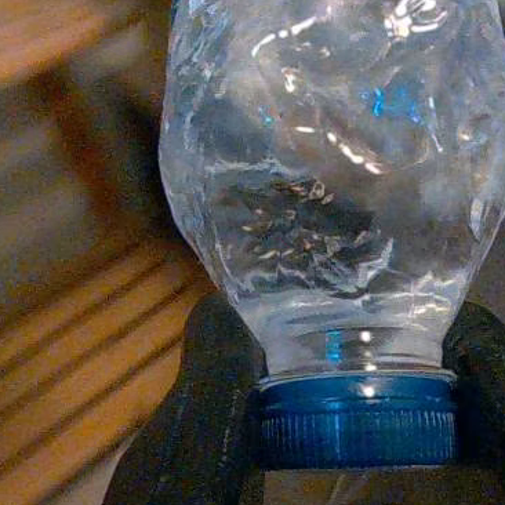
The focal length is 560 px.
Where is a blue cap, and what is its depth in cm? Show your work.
Position in the image: (358, 421)
Opposite edges: (356, 372), (358, 466)
Apparent size = sqrt((358 - 356)^2 + (466 - 372)^2) = 94 px
Real size: about 1.1 cm
Depth = focal length * real size / apparent size = 560 * 1.1 / 94 = 6.6 cm
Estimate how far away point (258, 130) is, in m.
0.081
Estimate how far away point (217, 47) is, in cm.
8.7
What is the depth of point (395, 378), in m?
0.071
